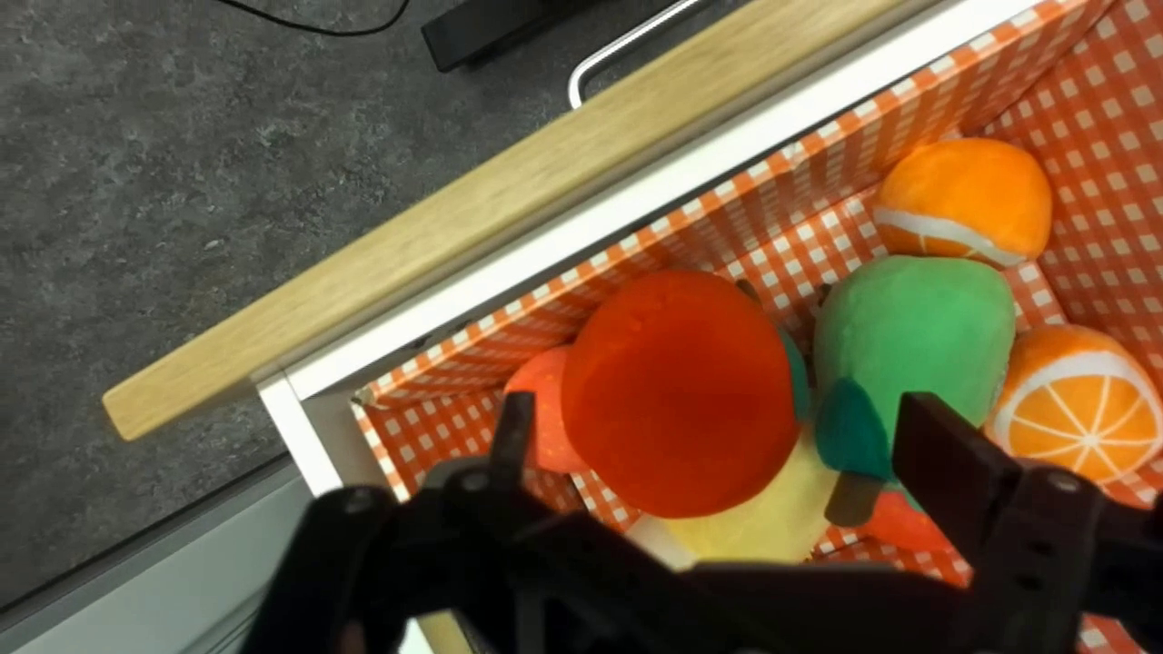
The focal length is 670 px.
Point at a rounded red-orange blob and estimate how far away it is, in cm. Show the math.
Position in the image: (676, 384)
Edges: (599, 307), (766, 484)
Apparent size = √((766 − 599)² + (484 − 307)²) = 243 px
Physical size ≈ 7.7 cm
Depth = focal length × physical size / apparent size = 670 × 7.7 / 243 = 21.2 cm
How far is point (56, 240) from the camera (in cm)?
128.4
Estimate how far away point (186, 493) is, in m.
1.301
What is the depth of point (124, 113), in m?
1.213
